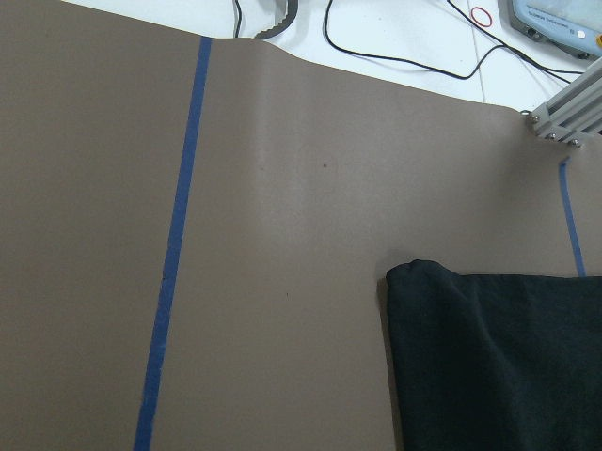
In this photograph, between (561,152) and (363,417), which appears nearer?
(363,417)

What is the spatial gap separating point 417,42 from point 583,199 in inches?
13.21

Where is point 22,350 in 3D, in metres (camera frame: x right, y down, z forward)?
(-0.179, 0.079, 0.279)

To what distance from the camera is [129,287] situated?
31.2 cm

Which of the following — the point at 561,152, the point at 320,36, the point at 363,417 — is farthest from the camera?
the point at 320,36

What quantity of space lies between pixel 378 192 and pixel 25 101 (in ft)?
0.987

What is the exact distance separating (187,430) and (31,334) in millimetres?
120

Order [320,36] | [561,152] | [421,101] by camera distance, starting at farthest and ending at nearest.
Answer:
1. [320,36]
2. [561,152]
3. [421,101]

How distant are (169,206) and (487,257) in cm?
29.3

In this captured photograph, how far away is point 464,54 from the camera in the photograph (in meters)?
0.679

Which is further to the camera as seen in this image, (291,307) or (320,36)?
(320,36)

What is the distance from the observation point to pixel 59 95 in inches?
13.74

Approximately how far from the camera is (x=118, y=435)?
0.911 feet

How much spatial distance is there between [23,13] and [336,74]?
0.923 feet

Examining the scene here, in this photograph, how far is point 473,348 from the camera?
0.355 metres

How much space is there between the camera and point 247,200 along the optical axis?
363 mm

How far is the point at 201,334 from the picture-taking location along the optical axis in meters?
0.315

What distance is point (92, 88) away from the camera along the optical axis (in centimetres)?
35.9

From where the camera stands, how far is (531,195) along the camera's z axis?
18.06 inches

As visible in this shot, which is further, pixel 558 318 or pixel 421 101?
pixel 421 101

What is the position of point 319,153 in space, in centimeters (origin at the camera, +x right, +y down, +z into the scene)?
(1.6, -6.8, 40.1)

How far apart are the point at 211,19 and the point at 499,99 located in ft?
1.428

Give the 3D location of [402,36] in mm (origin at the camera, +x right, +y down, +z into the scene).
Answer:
(151, -288, 655)
